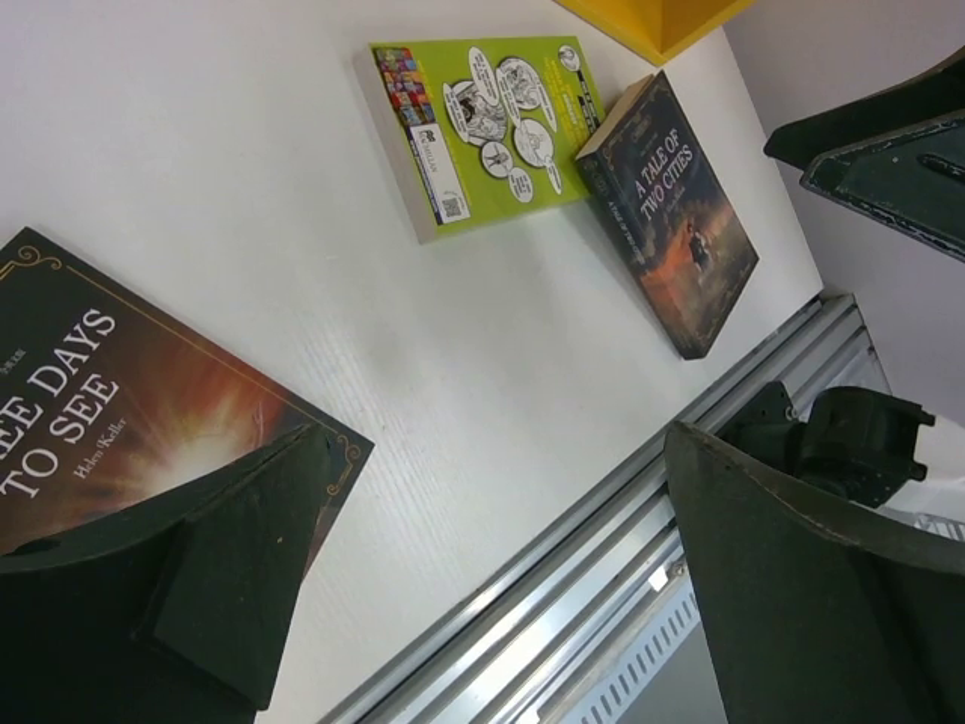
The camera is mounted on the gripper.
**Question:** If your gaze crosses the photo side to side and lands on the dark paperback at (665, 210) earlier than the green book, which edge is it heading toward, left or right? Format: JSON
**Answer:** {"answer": "left"}

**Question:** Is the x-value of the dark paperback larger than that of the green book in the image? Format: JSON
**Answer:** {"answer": "yes"}

